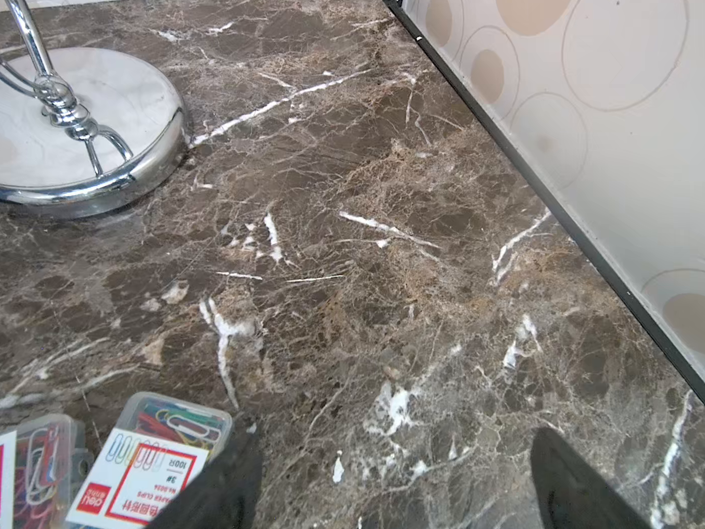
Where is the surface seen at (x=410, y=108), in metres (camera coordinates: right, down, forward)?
(0.061, -0.149, 0.337)

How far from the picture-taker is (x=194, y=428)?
0.19 meters

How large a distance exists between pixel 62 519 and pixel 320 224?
198 millimetres

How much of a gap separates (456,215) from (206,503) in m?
0.26

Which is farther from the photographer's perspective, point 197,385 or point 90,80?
point 90,80

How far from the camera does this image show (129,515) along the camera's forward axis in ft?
0.56

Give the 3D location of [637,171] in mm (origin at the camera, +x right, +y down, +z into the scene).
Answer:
(266, -81, 281)

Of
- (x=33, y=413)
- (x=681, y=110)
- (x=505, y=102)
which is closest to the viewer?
(x=33, y=413)

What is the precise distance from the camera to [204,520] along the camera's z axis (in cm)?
7.5

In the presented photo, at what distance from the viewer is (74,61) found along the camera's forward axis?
291mm

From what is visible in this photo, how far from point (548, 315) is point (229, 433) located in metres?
0.23

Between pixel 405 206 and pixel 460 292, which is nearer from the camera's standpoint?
pixel 460 292

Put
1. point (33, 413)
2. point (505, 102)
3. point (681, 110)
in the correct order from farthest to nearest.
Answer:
point (505, 102)
point (681, 110)
point (33, 413)

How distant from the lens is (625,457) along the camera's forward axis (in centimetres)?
21.0

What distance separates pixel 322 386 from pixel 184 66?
0.984ft

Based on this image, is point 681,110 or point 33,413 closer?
point 33,413

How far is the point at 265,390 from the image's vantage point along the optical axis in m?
0.22

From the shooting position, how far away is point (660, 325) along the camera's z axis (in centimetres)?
30.8

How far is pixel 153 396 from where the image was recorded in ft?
0.64

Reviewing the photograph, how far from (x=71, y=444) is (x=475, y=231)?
28.0cm

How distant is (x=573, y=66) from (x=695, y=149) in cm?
12.9

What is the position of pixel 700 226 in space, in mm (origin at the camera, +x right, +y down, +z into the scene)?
(297, -30, 250)

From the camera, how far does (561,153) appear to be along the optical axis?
0.34m
